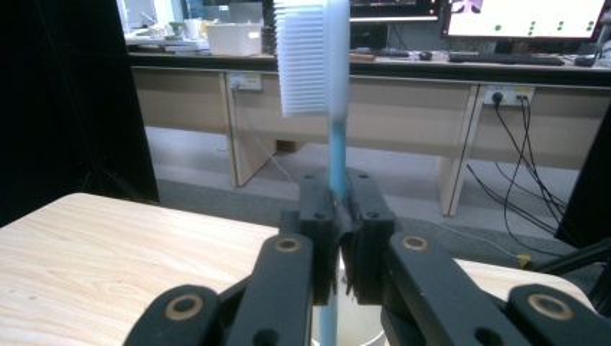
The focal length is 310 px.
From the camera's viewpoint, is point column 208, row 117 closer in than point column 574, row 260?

no

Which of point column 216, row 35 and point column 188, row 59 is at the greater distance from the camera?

point column 216, row 35

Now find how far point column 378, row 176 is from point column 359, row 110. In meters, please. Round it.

0.6 m

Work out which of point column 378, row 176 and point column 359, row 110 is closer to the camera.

point column 359, row 110

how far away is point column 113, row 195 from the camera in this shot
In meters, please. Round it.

1.4 m

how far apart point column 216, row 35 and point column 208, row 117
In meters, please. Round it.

0.4 m

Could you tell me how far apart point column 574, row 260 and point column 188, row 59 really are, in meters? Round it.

1.4 m

